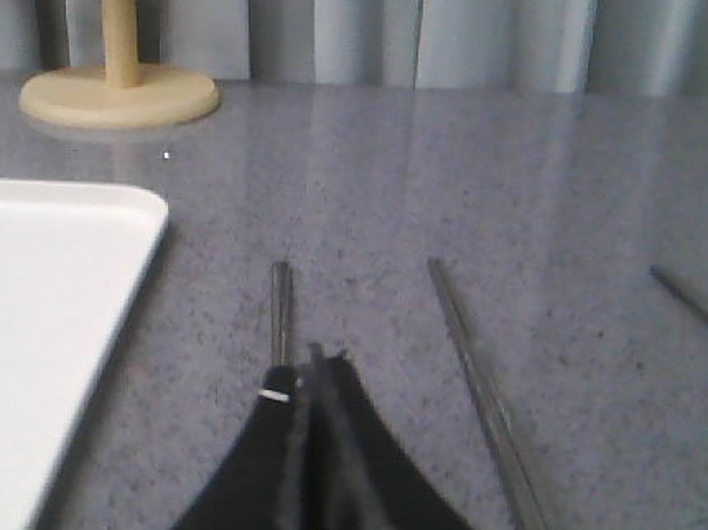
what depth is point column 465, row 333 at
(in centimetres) 34.0
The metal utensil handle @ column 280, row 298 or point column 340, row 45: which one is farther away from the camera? point column 340, row 45
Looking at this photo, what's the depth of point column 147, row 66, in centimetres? 66.7
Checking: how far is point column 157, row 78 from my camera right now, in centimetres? 63.8
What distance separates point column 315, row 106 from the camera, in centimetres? 63.6
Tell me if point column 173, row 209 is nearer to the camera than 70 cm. Yes.
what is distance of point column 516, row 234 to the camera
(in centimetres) 43.6
